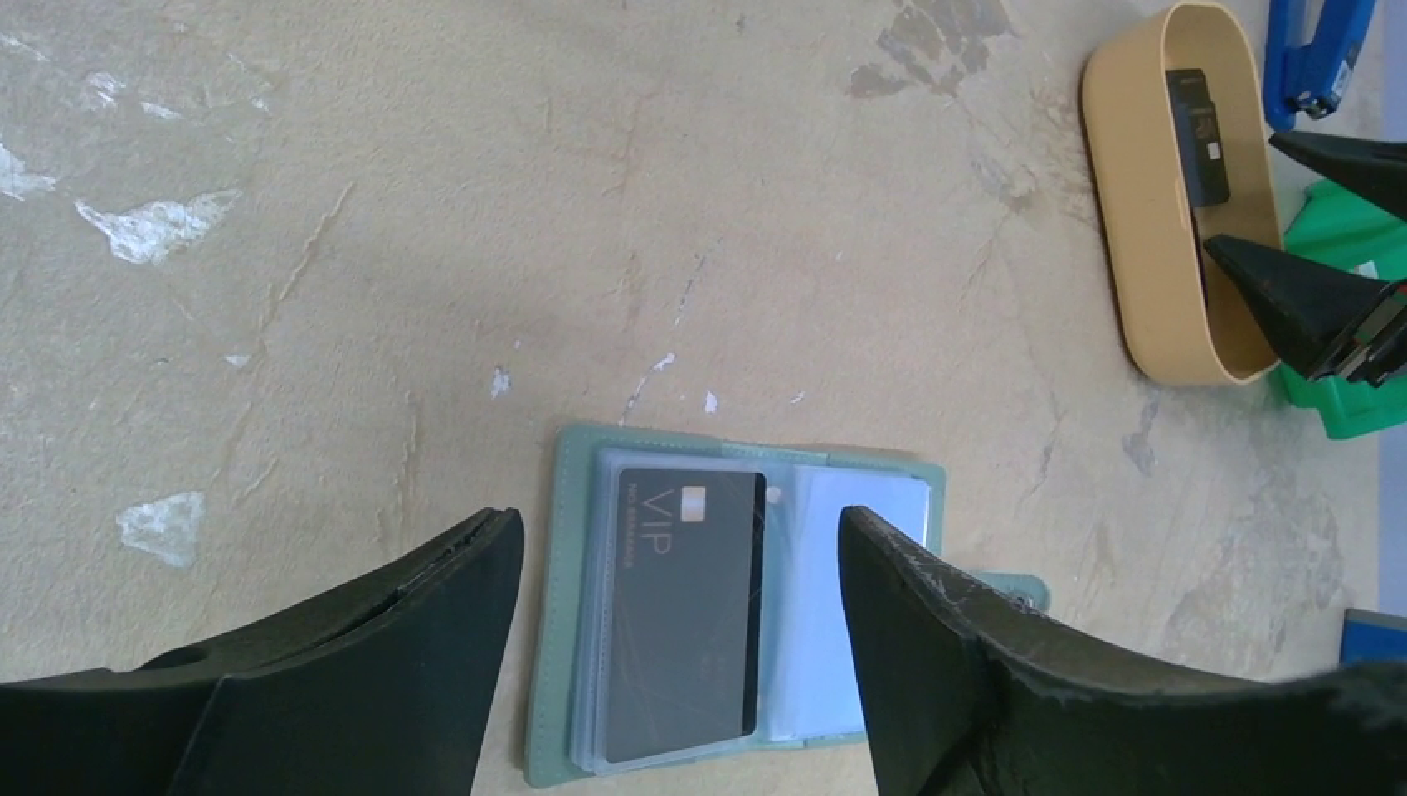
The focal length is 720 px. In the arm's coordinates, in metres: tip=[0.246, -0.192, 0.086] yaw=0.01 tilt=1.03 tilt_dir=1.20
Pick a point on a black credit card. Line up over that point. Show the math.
Black credit card: at (686, 597)
Going straight down, the gripper lands at: (559, 509)
Error right in the image ~ 0.039 m
Error up in the image ~ -0.028 m
Image right, in the arm's axes = (cos(yaw), sin(yaw)) = (cos(0.01), sin(0.01)) = (1.000, 0.010)
Image up, in the arm's axes = (-sin(yaw), cos(yaw)) = (-0.010, 1.000)
Move = error right * image right + error up * image up = 0.039 * (1.000, 0.010) + (-0.028) * (-0.010, 1.000) = (0.039, -0.028) m
New position = tip + move = (0.246, -0.192) + (0.039, -0.028) = (0.285, -0.220) m
Distance to move = sqrt(0.039**2 + (-0.028)**2) = 0.048 m
Lined up before moving (within 0.02 m)? 0.048 >= 0.02, so no
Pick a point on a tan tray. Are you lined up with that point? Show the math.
Tan tray: at (1193, 339)
Going straight down, the gripper lands at: (559, 509)
Error right in the image ~ 0.300 m
Error up in the image ~ 0.074 m
Image right, in the arm's axes = (cos(yaw), sin(yaw)) = (cos(0.01), sin(0.01)) = (1.000, 0.010)
Image up, in the arm's axes = (-sin(yaw), cos(yaw)) = (-0.010, 1.000)
Move = error right * image right + error up * image up = 0.300 * (1.000, 0.010) + 0.074 * (-0.010, 1.000) = (0.299, 0.077) m
New position = tip + move = (0.246, -0.192) + (0.299, 0.077) = (0.545, -0.115) m
Distance to move = sqrt(0.299**2 + 0.077**2) = 0.309 m
Lined up (within 0.02 m)? 0.309 >= 0.02, so no
